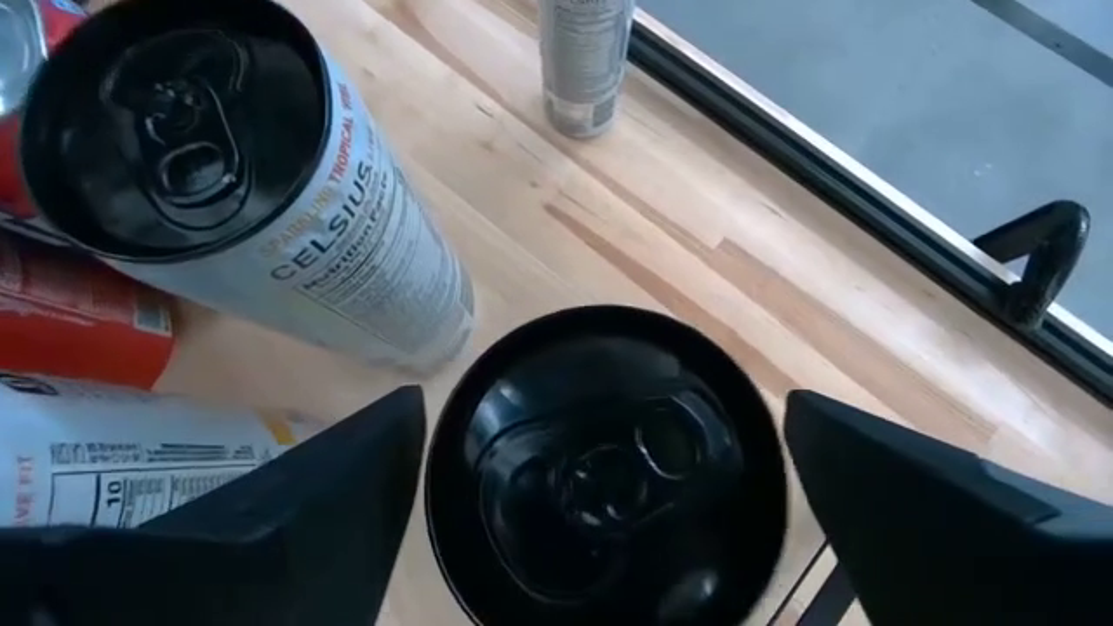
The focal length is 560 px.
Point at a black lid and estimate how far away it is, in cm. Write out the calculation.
Position in the image: (171, 141)
Edges: (23, 129), (326, 129)
Size in pixels = 326 - 23 = 303 px
True size ≈ 5.2 cm
Depth = focal length × true size / size in pixels = 560 × 5.2 / 303 = 9.6 cm
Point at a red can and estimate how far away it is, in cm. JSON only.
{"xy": [37, 37], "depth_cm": 14.0}
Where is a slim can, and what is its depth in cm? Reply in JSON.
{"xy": [113, 451], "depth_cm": 11.9}
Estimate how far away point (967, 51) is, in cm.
143.6
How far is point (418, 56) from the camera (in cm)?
44.6
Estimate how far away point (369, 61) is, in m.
0.44
